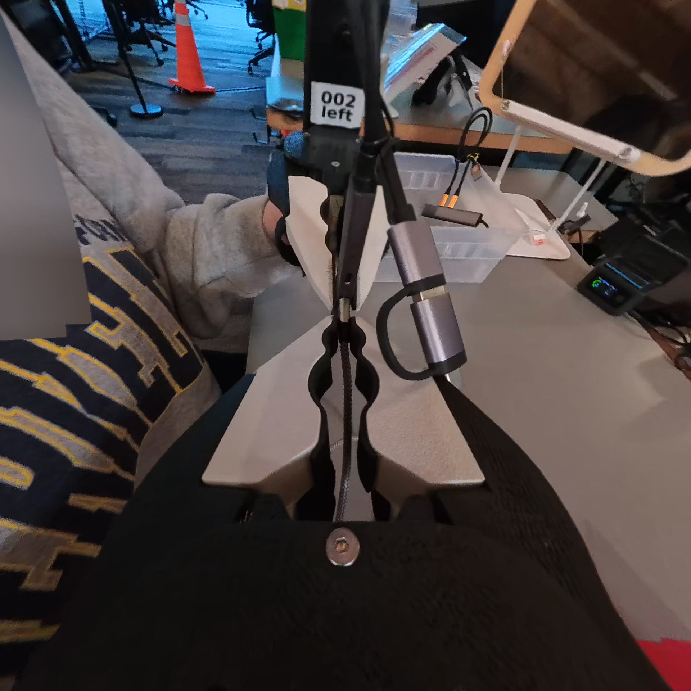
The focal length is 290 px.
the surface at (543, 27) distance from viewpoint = 43 centimeters
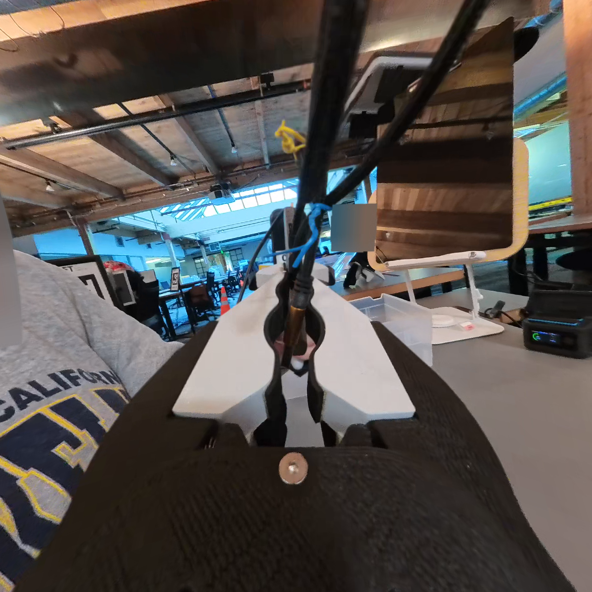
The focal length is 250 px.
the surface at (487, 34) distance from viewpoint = 49 centimeters
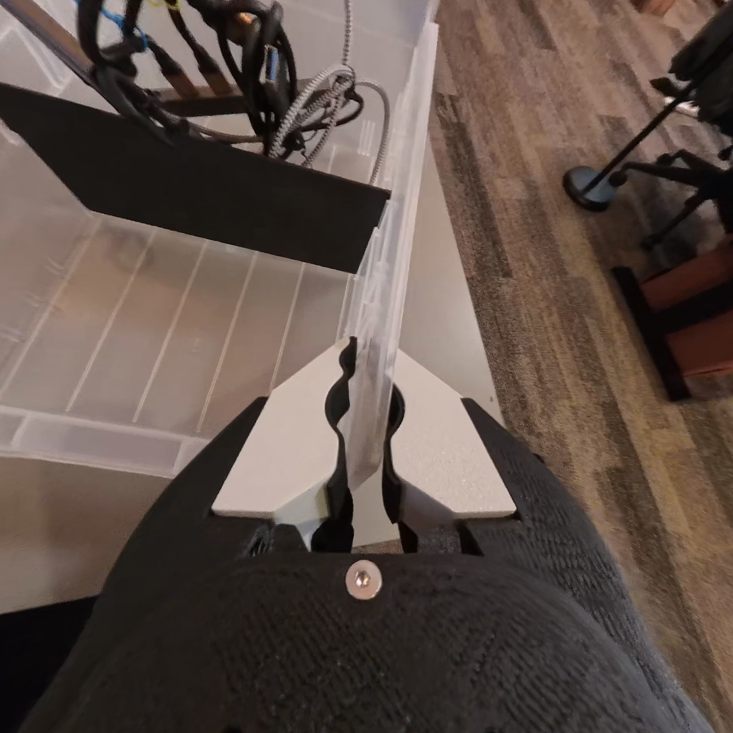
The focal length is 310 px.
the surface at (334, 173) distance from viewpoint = 26 centimeters
